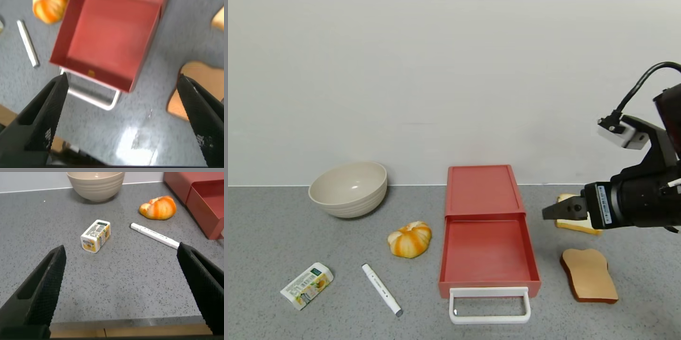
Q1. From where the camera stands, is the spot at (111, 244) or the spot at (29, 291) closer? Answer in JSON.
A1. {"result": "spot at (29, 291)"}

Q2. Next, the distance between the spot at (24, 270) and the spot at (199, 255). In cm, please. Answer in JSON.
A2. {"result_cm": 34.8}

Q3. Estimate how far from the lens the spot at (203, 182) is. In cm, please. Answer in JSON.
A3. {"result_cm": 43.6}

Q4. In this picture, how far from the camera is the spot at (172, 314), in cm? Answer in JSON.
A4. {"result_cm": 25.6}

